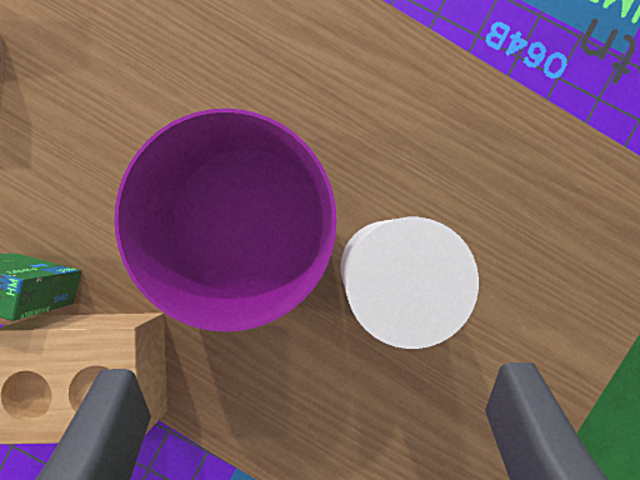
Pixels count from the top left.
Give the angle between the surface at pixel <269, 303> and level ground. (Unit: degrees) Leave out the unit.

81

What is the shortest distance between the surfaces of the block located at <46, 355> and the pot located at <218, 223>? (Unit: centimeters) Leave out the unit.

2.6

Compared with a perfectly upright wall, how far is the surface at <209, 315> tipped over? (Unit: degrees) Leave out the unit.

4

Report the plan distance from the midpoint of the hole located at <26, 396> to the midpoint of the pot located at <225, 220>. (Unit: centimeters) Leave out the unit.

14.6

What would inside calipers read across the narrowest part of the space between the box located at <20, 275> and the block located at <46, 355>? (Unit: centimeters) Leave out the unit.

0.7

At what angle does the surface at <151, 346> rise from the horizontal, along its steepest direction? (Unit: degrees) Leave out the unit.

90

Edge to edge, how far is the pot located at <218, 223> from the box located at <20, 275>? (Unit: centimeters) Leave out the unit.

5.5

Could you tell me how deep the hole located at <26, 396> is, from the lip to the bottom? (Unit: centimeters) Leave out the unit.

1.1

